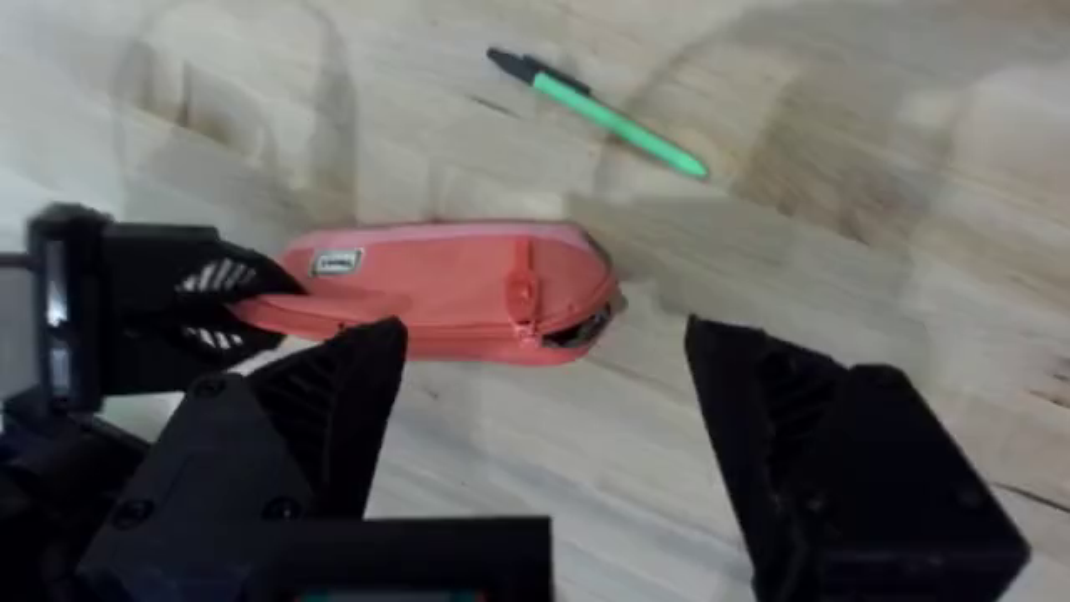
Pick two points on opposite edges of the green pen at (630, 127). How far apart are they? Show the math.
Physical span ≈ 14.3 cm
Endpoints: (494, 49), (707, 171)
Span in the image = √((707 - 494)² + (171 - 49)²) = 245 px
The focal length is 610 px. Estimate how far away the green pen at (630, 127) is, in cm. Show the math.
Distance = focal length × physical span / span in the image = 610 × 14.3 / 245 = 35.6 cm
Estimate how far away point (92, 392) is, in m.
0.305
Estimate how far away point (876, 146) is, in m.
0.330
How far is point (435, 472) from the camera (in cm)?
47.1
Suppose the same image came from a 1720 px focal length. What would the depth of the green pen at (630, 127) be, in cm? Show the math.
Distance = focal length × physical span / span in the image = 1720 × 14.3 / 245 = 100.4 cm
